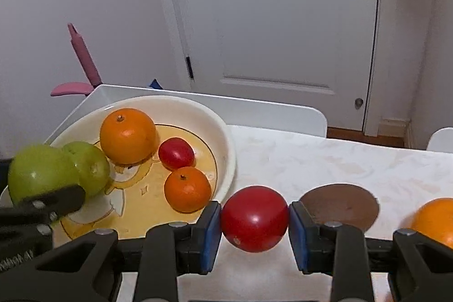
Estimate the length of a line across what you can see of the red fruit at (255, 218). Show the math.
Actual size ~ 2.8 cm
Edges: (255, 185), (255, 252)
Size in the image = 252 - 185 = 67 px
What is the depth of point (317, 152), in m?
0.32
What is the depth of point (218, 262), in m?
0.25
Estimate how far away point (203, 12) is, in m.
1.26
